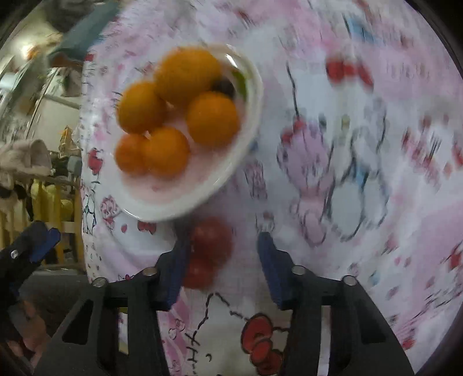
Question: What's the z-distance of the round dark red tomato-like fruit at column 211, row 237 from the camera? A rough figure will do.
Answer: 5 in

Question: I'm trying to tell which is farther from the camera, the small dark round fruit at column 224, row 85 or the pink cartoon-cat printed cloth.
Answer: the small dark round fruit

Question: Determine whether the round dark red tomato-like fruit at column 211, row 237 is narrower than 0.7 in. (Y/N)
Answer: N

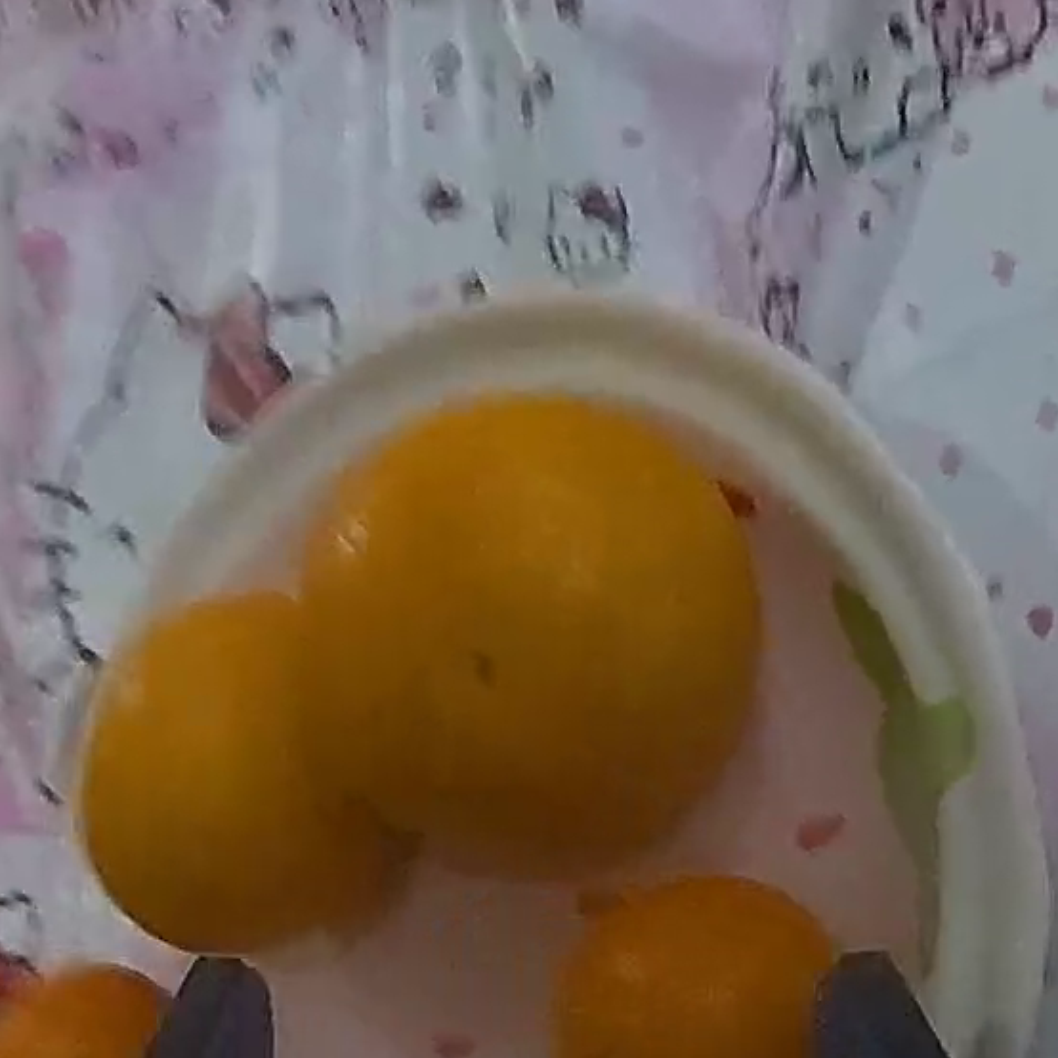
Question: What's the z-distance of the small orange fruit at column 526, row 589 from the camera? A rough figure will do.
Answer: 6 in

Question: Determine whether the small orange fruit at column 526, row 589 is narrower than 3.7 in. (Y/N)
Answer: Y

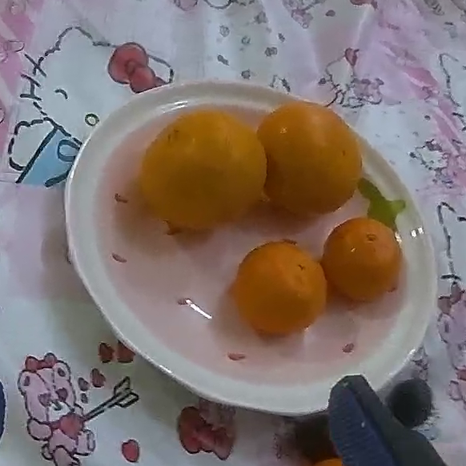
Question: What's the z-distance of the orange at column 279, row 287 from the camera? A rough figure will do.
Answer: 9 in

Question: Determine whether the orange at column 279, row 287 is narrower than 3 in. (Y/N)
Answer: Y

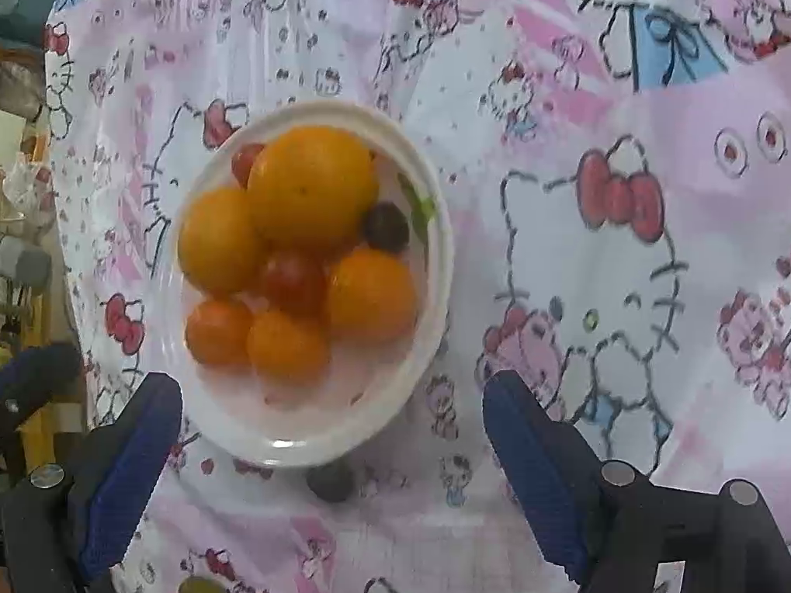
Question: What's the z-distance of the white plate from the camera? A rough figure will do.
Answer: 10 in

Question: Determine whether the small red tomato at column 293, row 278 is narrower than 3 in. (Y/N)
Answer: Y

